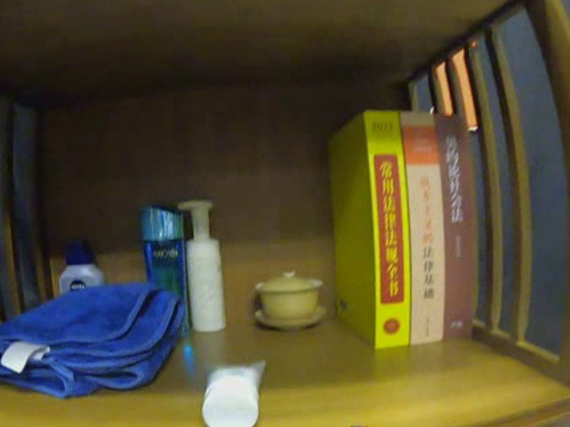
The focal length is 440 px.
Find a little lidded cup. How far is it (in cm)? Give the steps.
Location: (289, 299)
Endpoints: (255, 301), (320, 301)
Size in pixels = 320 - 255 = 65 px
Actual size ~ 8.5 cm
Depth = focal length * actual size / size in pixels = 440 * 8.5 / 65 = 57.5 cm
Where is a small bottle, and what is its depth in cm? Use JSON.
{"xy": [79, 272], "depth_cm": 57.3}
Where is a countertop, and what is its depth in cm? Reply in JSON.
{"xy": [397, 390], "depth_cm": 34.6}
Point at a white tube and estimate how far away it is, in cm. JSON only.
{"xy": [232, 399], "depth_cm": 28.8}
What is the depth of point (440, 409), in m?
0.302
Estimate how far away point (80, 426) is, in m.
0.307
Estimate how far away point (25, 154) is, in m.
0.552
